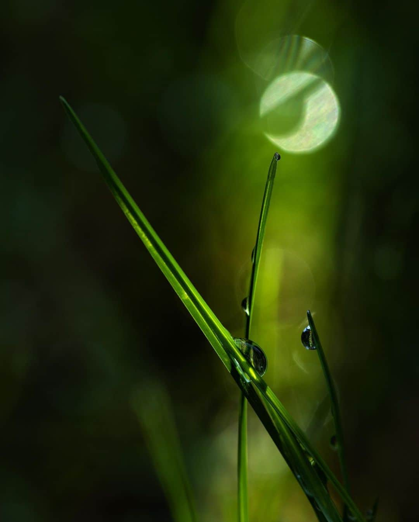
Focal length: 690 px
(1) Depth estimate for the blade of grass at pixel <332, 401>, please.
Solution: 7.2 cm.
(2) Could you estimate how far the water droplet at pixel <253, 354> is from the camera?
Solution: 7.6 cm.
